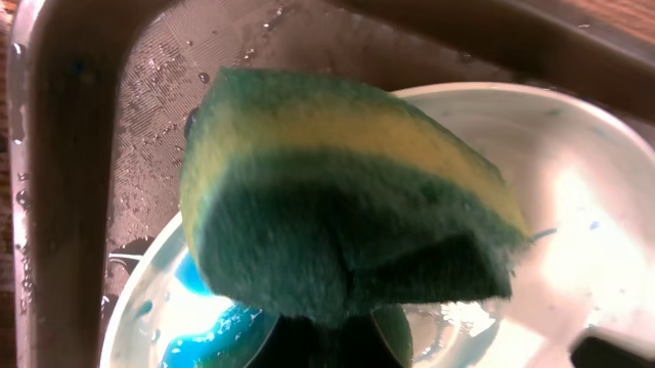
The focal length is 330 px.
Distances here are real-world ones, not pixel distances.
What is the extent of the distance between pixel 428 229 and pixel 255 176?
0.132ft

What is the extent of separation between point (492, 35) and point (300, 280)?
8.4 cm

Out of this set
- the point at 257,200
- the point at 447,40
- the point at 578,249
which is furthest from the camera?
the point at 578,249

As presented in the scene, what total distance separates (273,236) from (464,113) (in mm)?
64

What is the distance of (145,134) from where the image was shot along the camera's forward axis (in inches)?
3.39

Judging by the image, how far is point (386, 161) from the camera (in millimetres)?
74

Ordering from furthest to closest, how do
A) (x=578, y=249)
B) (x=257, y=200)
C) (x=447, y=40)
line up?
(x=578, y=249)
(x=447, y=40)
(x=257, y=200)

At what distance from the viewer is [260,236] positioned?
7.2cm

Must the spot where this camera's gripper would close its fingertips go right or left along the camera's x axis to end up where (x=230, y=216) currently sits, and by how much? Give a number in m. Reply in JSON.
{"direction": "left", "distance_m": 0.020}

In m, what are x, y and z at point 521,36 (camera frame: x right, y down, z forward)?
(0.055, -0.042, 0.093)

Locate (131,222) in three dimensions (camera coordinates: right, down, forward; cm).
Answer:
(-5.6, 1.1, 9.3)

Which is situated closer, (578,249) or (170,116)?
(170,116)

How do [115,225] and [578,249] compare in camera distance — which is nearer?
[115,225]

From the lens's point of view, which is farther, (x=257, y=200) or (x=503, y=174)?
(x=503, y=174)

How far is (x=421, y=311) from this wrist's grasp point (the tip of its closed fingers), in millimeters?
47

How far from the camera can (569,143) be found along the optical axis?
0.10m

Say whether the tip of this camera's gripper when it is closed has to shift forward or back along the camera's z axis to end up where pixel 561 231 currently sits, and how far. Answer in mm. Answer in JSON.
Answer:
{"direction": "forward", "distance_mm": 26}

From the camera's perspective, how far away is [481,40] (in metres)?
0.09

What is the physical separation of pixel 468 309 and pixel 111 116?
134 millimetres

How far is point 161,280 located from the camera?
0.10 m

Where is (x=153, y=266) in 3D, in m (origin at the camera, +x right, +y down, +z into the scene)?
(-0.051, 0.024, 0.096)

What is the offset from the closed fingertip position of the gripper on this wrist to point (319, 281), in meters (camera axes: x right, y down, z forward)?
(-0.001, -0.013, -0.024)

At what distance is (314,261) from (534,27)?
0.09m

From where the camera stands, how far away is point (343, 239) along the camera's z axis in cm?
7.2

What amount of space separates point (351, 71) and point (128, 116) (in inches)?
2.31

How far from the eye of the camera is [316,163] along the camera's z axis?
7.2 centimetres

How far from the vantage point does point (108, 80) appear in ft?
0.26
